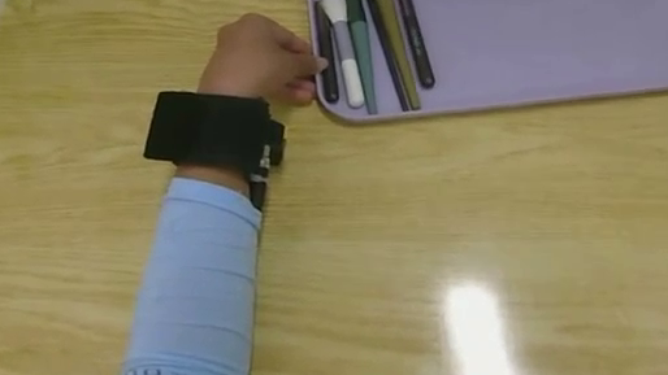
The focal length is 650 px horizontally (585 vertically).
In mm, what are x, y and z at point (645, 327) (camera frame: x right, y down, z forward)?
(183, 90, 424)

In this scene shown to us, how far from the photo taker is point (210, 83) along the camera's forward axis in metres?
0.423

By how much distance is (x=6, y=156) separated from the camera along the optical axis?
1.716 ft

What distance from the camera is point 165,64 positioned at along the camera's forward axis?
55.0 centimetres

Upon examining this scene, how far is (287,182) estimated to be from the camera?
1.606 feet

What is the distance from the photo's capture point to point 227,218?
403mm

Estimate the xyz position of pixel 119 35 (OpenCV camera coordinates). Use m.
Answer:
(-0.195, -0.152, 0.569)

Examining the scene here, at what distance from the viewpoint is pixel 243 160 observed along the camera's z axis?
0.414 metres

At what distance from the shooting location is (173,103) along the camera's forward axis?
402mm

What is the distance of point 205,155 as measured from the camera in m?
0.409

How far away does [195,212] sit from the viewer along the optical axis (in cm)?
39.6

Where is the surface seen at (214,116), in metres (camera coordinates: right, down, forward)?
(-0.075, -0.049, 0.403)
